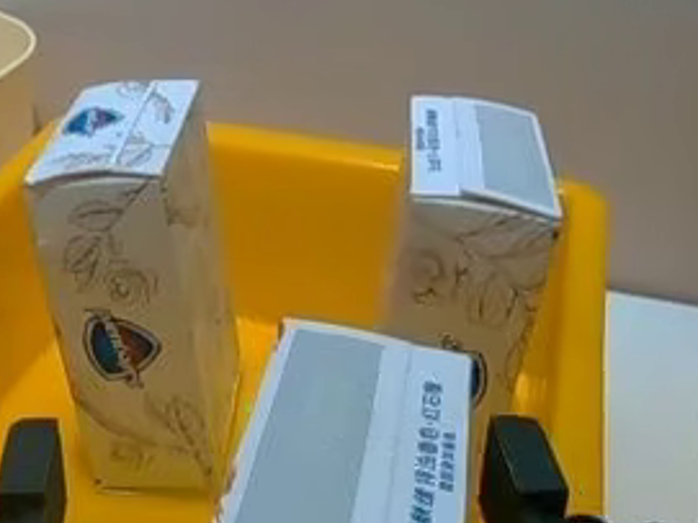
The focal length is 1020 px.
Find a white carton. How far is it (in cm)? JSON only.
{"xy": [119, 189], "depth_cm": 23.4}
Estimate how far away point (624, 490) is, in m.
0.298
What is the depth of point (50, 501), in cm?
15.7
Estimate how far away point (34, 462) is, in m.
0.159
